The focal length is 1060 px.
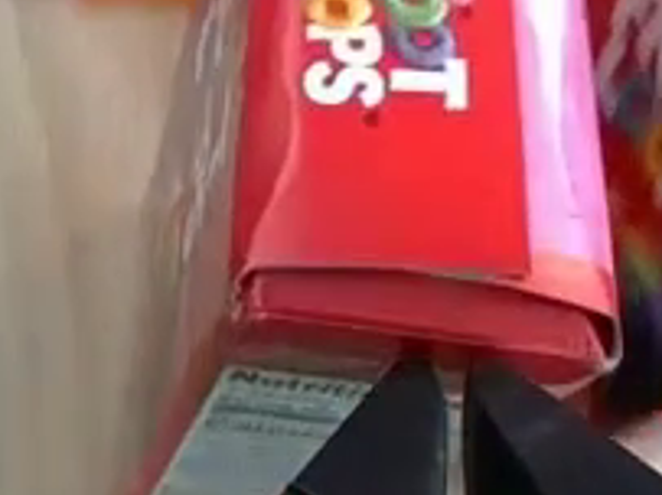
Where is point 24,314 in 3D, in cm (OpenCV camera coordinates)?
(-6.1, 1.3, 21.5)

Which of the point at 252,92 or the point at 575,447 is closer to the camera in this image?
the point at 575,447

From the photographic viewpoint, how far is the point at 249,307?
0.348ft

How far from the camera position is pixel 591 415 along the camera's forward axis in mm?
179

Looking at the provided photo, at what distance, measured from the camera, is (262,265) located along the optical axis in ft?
0.347

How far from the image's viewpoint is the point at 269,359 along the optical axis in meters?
0.116

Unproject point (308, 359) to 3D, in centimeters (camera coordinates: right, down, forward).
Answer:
(-0.2, 1.2, 11.5)

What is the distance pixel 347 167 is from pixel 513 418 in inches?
1.34

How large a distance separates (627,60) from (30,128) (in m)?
0.130

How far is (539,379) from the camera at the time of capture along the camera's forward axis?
0.115m

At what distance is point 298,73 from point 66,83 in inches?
5.37

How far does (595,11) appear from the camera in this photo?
168mm

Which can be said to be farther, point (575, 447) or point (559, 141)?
point (559, 141)

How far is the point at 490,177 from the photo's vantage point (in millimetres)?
112

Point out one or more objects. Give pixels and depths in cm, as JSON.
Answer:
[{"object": "red cereal box", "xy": [396, 112], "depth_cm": 11.4}]

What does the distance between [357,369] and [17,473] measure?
0.110 metres

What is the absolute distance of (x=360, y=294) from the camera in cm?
10.7

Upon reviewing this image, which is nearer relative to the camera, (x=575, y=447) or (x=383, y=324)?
(x=575, y=447)
